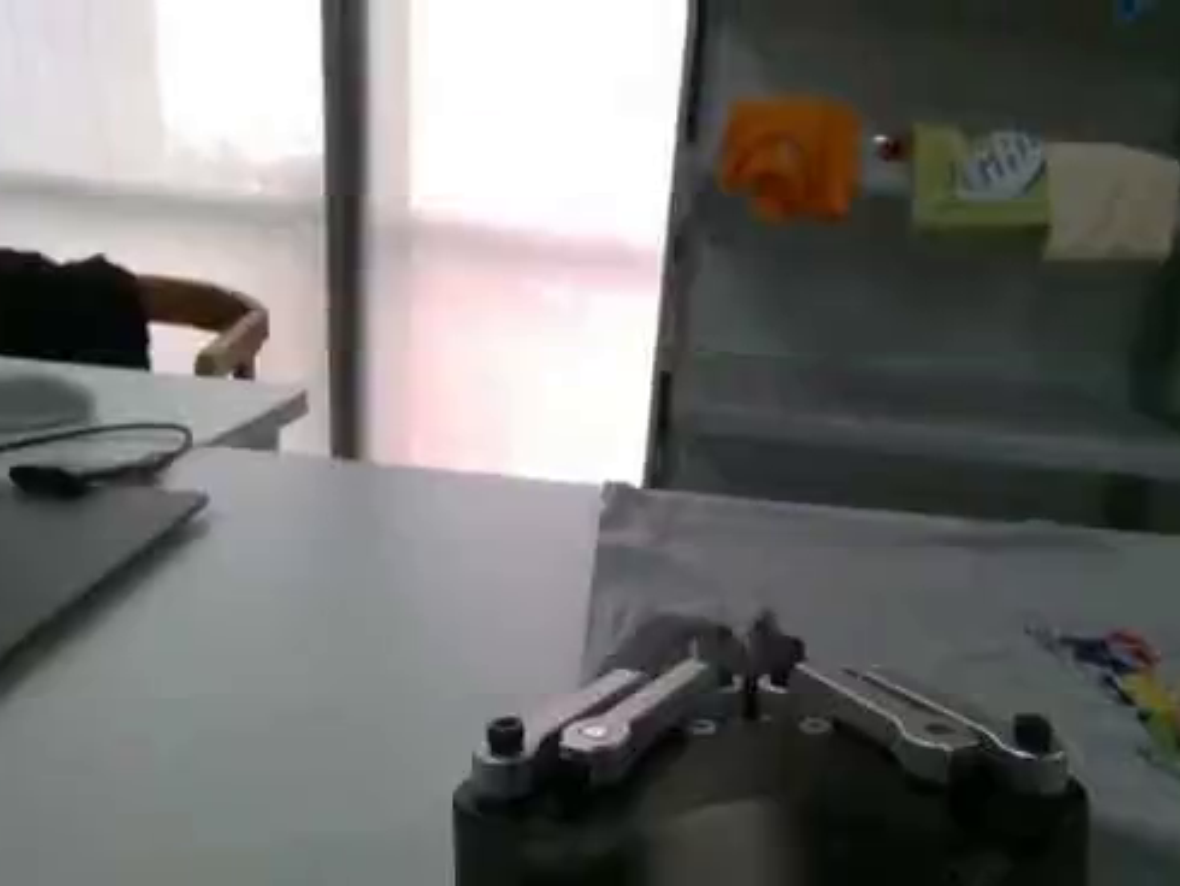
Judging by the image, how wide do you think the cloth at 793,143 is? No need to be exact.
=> 0.19 meters
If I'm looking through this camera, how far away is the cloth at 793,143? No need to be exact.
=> 1.05 meters
